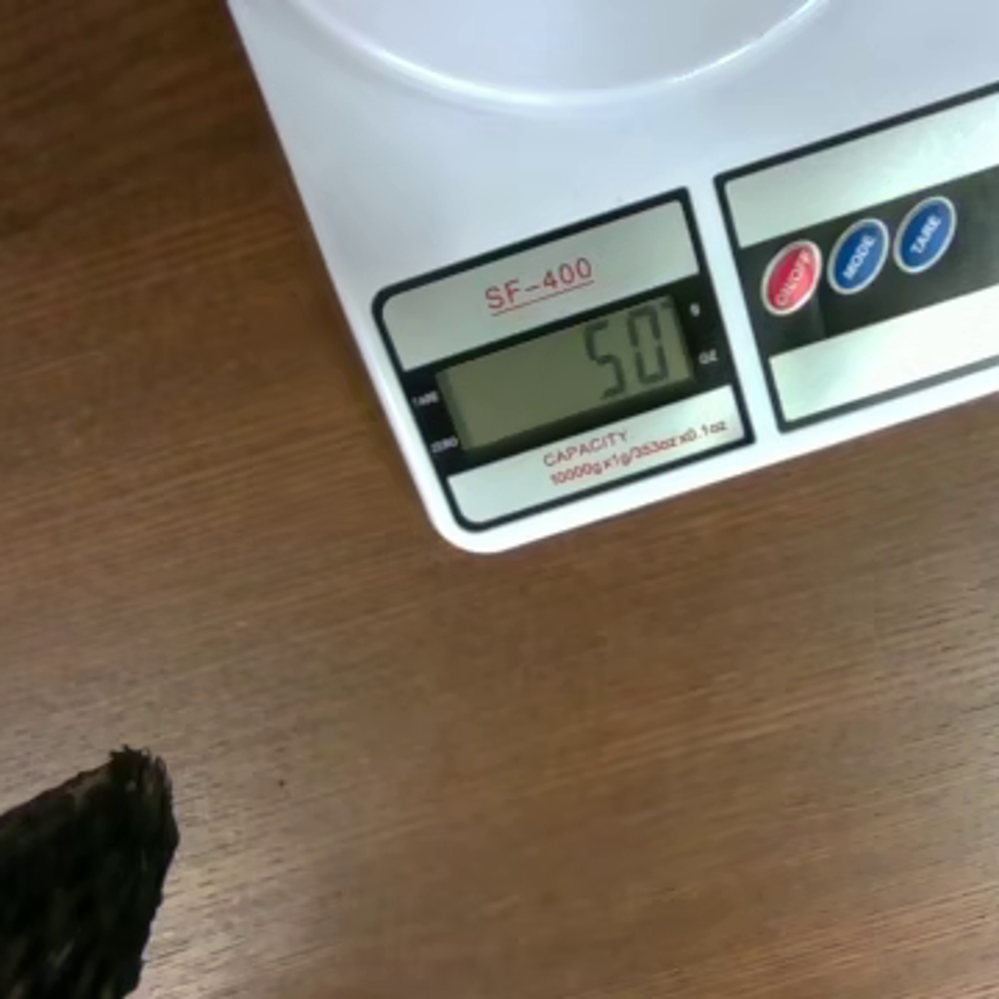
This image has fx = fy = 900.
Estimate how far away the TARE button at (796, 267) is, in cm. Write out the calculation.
Actual size ≈ 1.6 cm
Edges: (775, 311), (809, 242)
Size in the image = √((809 − 775)² + (311 − 242)²) = 77 px
Depth = focal length × actual size / size in the image = 900 × 1.6 / 77 = 18.7 cm
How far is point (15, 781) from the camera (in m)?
0.226
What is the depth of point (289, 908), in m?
0.236
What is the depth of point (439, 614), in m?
0.220
